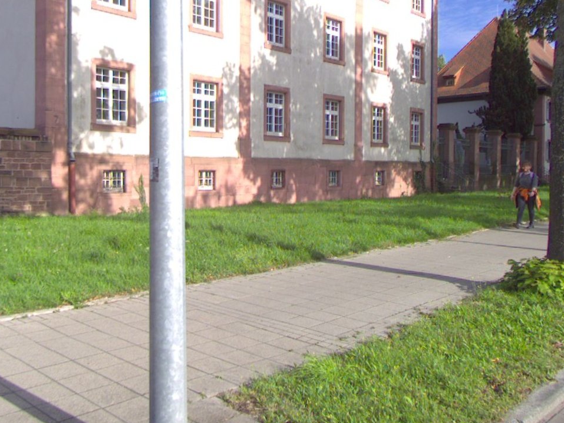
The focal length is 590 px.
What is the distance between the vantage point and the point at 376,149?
91.0ft

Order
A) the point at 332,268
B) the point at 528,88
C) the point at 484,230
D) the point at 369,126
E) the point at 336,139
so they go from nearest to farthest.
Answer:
the point at 332,268
the point at 484,230
the point at 336,139
the point at 369,126
the point at 528,88

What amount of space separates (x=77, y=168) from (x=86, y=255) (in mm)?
8369

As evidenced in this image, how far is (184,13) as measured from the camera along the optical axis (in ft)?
8.48

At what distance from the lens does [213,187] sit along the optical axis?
1967 cm

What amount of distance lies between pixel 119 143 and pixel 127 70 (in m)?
2.16

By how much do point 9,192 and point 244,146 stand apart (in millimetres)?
8992

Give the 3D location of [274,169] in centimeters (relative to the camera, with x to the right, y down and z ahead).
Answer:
(-33, -153, 2231)

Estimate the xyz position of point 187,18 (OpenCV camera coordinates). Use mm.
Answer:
(-427, -847, 2597)

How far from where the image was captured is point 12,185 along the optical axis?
1383 cm

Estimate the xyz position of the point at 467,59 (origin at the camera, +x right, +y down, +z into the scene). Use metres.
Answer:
(15.43, -12.41, 51.53)

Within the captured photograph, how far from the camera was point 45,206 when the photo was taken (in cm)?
1457

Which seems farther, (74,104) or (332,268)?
(74,104)

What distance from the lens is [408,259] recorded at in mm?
9415

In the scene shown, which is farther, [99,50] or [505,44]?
[505,44]

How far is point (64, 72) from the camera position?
15033mm

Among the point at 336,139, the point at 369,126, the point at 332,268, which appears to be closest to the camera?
the point at 332,268

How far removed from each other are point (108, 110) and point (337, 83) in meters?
11.6

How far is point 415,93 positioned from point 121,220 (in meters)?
22.5

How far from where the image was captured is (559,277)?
6871 mm

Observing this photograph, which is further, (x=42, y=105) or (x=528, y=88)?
(x=528, y=88)

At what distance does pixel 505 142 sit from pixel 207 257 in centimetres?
3974

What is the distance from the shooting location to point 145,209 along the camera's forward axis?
1430 cm
